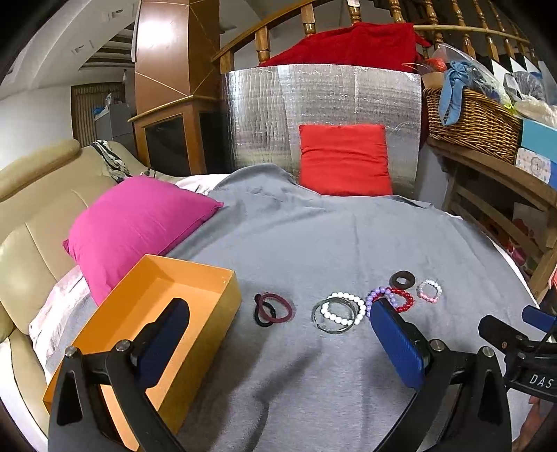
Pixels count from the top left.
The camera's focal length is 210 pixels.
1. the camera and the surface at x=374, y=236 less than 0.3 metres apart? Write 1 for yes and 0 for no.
0
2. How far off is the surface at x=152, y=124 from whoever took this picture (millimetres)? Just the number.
832
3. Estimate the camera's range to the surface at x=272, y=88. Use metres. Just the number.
0.846
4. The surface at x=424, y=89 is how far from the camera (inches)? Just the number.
23.0
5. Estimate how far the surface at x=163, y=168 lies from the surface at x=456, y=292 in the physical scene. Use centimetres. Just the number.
124.7
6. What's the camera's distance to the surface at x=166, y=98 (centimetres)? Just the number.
76.1
